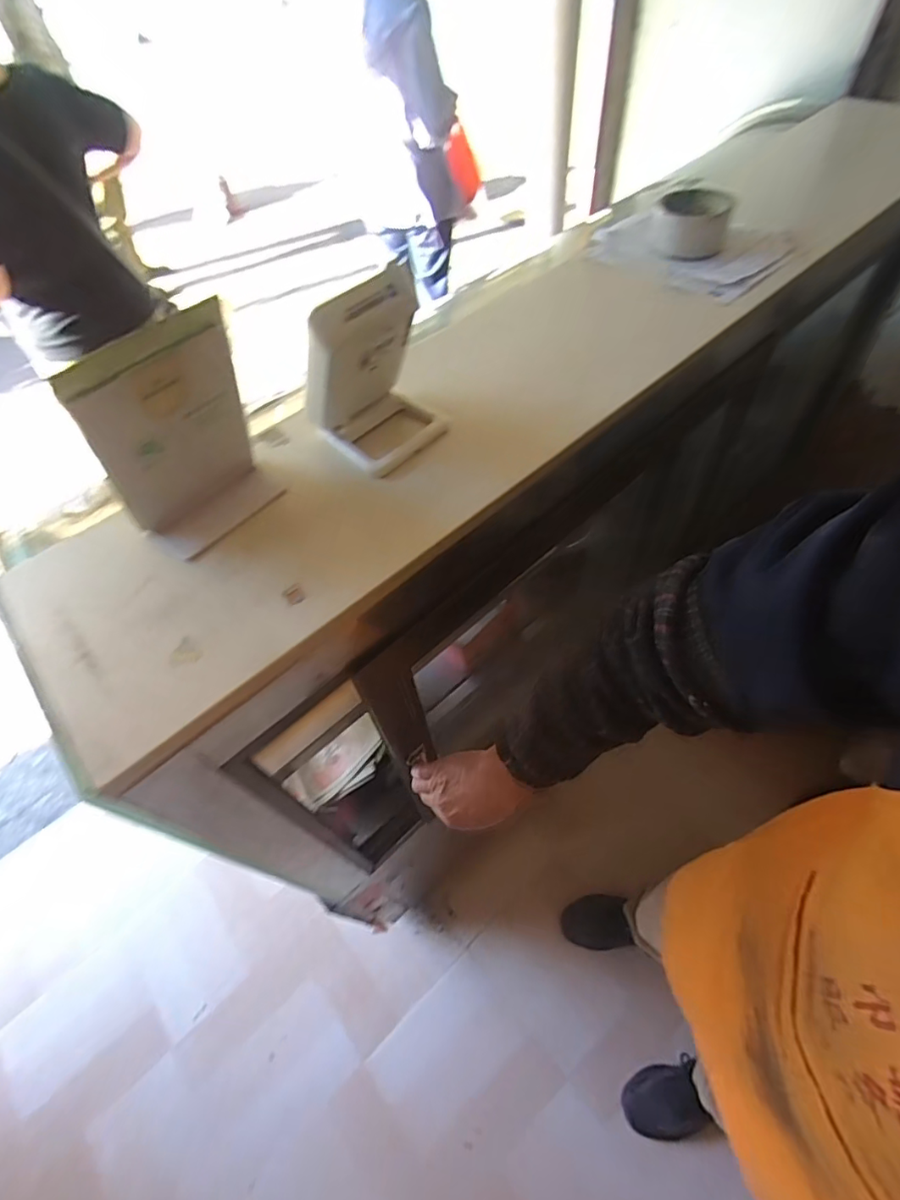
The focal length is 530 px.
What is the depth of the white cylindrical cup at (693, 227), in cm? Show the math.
Opposite edges: (651, 223), (730, 223)
Real span ≈ 9.4 cm
Span in the image = 730 - 651 = 79 px
Depth = focal length · real span / span in the image = 530 · 9.4 / 79 = 63.1 cm
